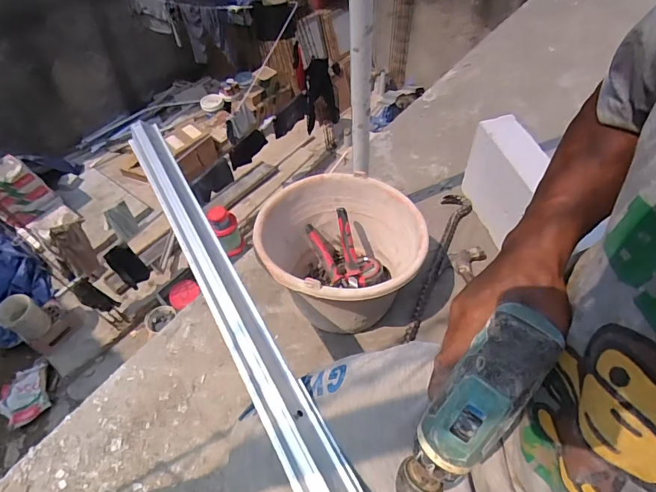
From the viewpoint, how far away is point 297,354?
797 mm

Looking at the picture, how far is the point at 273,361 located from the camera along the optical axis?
1.521 feet

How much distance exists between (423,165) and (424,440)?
0.875 metres

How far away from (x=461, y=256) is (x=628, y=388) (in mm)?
653

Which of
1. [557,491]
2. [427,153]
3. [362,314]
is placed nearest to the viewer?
[557,491]

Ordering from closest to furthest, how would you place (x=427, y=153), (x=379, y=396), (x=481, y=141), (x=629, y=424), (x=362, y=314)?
(x=629, y=424) → (x=379, y=396) → (x=362, y=314) → (x=481, y=141) → (x=427, y=153)

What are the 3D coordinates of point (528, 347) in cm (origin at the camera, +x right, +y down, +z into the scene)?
(12.0, 6.1, 25.1)

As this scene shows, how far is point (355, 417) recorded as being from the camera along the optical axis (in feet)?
1.411

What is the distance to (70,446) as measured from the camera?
2.373 feet

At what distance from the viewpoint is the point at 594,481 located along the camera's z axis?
279mm

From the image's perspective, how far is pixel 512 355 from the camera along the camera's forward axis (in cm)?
25.4

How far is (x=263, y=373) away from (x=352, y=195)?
445 millimetres

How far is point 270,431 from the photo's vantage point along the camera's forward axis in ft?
1.438

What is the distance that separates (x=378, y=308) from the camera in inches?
29.82

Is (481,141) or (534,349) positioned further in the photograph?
(481,141)

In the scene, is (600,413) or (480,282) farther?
(480,282)

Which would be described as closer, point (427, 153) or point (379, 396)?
point (379, 396)

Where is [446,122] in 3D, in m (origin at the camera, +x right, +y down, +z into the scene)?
(0.328, -0.342, 1.174)

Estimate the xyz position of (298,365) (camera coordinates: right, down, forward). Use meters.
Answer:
(-0.053, 0.219, 0.787)

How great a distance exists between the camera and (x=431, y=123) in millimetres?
1171

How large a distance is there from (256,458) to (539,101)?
3.828 feet

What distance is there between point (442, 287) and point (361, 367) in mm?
429

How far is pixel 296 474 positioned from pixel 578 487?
0.243 metres
